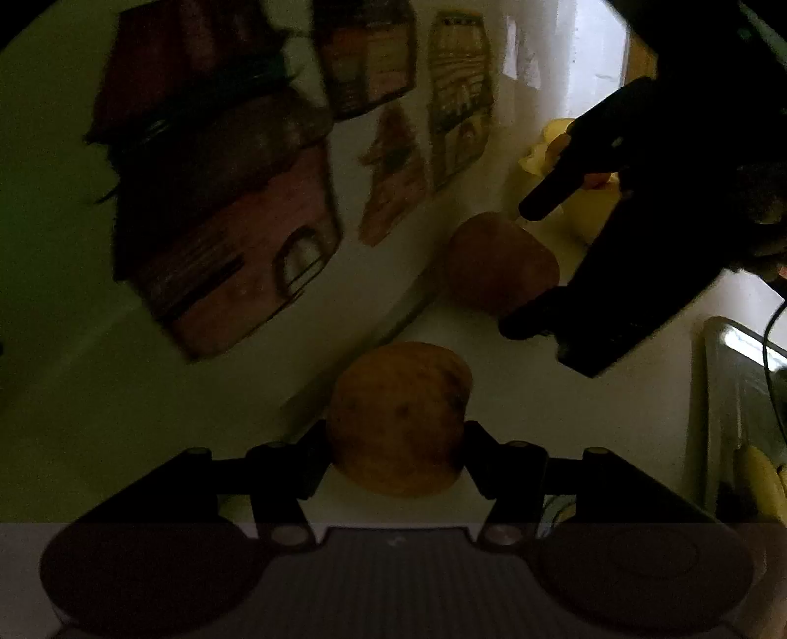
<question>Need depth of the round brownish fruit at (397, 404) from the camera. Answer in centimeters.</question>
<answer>I'd say 11.9 centimeters.</answer>
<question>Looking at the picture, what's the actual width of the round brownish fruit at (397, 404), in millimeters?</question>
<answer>About 49 millimeters across.</answer>
